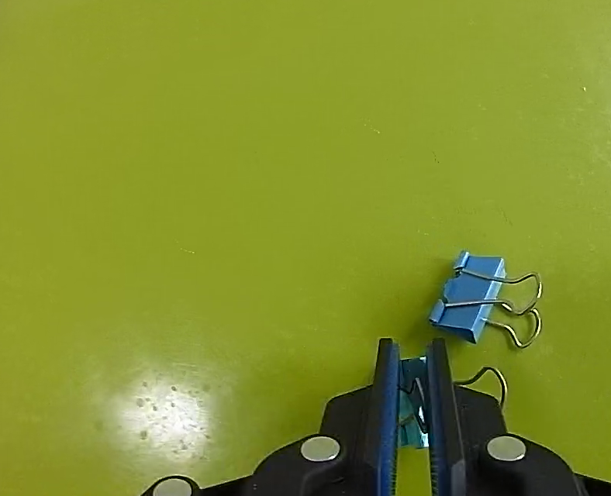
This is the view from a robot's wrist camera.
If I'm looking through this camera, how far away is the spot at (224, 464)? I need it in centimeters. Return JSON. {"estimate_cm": 13.1}
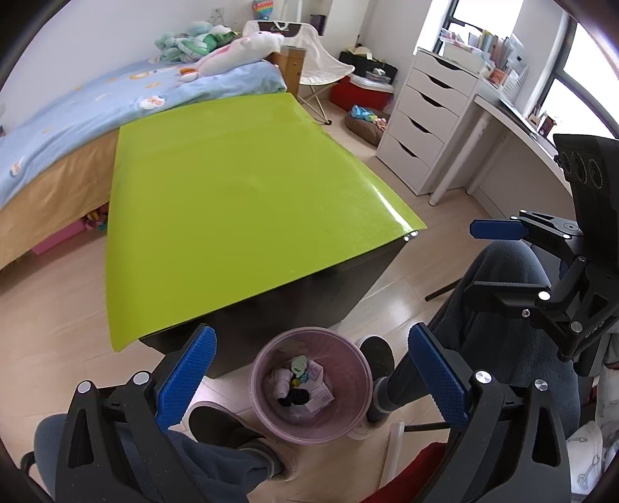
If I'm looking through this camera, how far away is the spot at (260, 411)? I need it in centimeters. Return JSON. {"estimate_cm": 31.0}
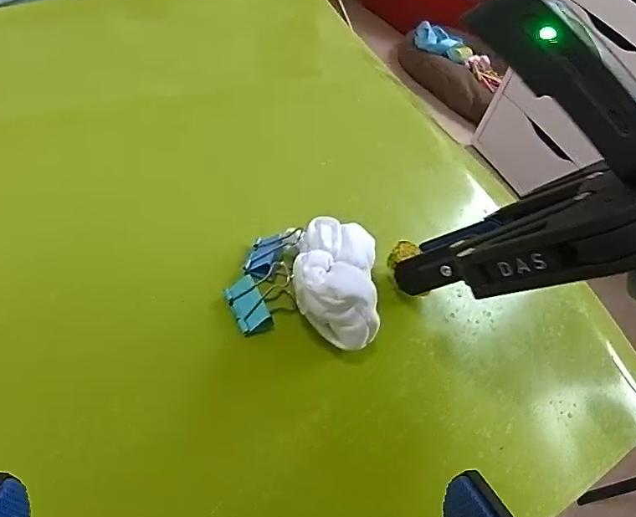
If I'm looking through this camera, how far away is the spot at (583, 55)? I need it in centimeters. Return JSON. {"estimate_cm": 14.1}
